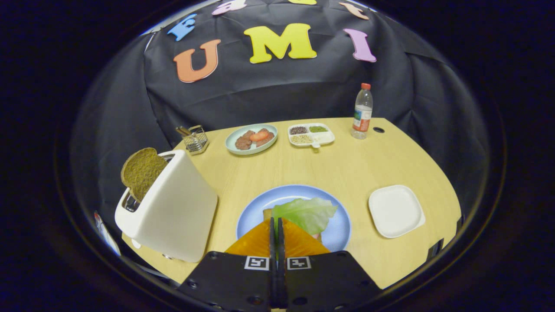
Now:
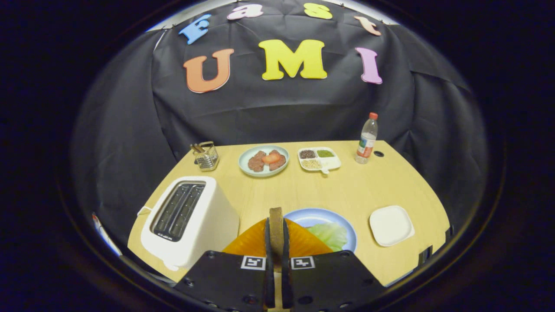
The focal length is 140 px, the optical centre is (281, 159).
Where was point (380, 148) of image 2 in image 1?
[379, 124]
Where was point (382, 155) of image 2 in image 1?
[382, 131]
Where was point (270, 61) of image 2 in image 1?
[257, 45]
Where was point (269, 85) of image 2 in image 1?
[258, 68]
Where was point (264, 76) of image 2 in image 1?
[252, 60]
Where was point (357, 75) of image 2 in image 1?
[348, 53]
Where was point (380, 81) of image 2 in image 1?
[373, 59]
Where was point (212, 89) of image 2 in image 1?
[202, 78]
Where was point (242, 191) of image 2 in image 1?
[226, 171]
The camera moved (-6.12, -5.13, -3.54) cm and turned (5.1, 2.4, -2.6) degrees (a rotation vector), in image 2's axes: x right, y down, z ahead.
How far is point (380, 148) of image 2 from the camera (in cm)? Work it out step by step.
Same point in image 1: (379, 124)
Lens distortion: too large to triangulate
Estimated depth ~ 63.4 cm
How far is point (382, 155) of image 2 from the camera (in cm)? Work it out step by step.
Same point in image 1: (382, 131)
Lens distortion: too large to triangulate
Estimated depth ~ 57.8 cm
